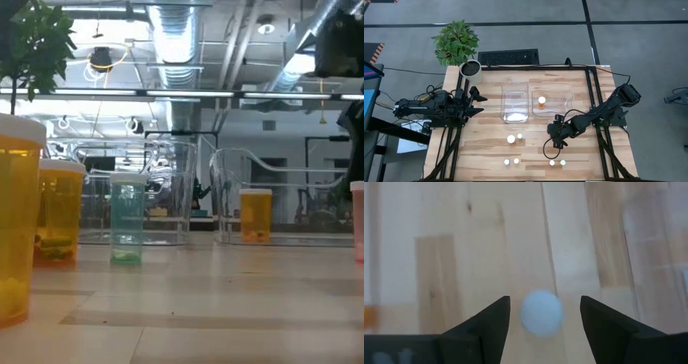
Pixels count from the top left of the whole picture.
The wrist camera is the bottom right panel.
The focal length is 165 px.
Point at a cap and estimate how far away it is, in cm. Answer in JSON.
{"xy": [541, 311], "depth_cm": 10.1}
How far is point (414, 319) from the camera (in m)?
0.156
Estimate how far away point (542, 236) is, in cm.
16.8
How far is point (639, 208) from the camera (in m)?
0.173
